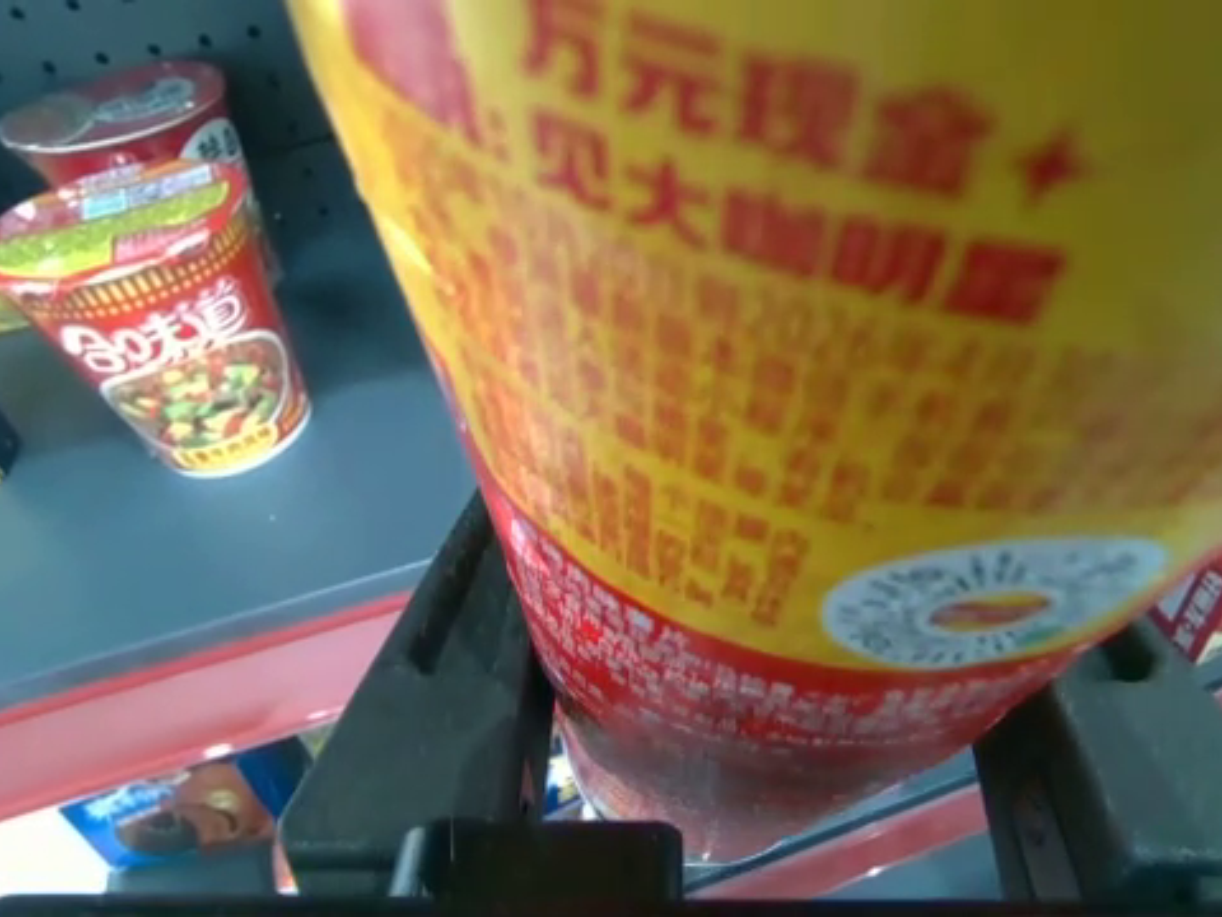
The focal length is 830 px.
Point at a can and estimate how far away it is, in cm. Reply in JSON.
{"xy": [123, 255], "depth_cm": 28.0}
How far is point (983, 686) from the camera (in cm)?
6.5
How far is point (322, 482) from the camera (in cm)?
34.9
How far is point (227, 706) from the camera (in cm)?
31.2
